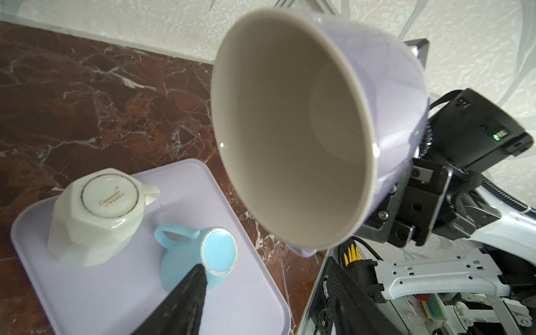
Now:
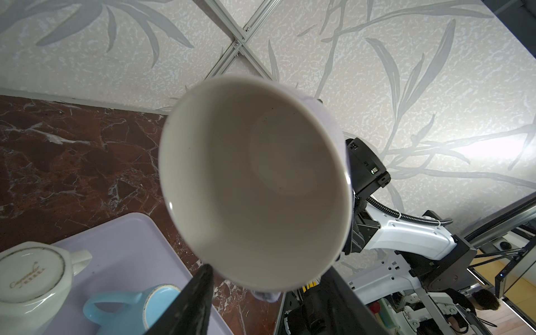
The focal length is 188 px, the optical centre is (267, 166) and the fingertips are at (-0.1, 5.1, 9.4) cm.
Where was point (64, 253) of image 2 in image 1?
[138, 183]
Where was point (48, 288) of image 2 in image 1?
[126, 211]
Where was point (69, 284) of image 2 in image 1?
[142, 211]
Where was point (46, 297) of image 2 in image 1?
[126, 218]
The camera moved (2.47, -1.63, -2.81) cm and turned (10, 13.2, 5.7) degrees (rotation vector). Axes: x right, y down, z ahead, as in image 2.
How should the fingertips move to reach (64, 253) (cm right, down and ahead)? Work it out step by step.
Same point in image 1: (138, 183)
Lens distortion: small
Without the rotation = (138, 183) rotated by (-10, -13.2, -5.7) degrees = (57, 244)
Shift in y = 244 - 253 = -9 px, too small to triangulate
Depth ≈ 19.4 cm
Right of the camera ≈ -20.9 cm
Down from the camera ≈ 8.4 cm
From the fingertips = (right, down, depth) - fingertips = (-20.9, 8.4, 19.4) - (-0.1, 5.1, 9.4) = (-20.8, 3.3, 10.0) cm
Would closing now pinch that exact spot? no
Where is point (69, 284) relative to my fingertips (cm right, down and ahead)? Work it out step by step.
Same point in image 1: (142, 211)
Lens distortion: small
Without the rotation = (142, 211) rotated by (-10, -13.2, -5.7) degrees = (62, 282)
Shift in x = 62 - 69 = -7 px, too small to triangulate
Depth ≈ 18.4 cm
Right of the camera ≈ -19.4 cm
Down from the camera ≈ 10.8 cm
From the fingertips = (right, down, depth) - fingertips = (-19.4, 10.8, 18.4) - (-0.1, 5.1, 9.4) = (-19.3, 5.7, 9.0) cm
Would closing now pinch that exact spot? no
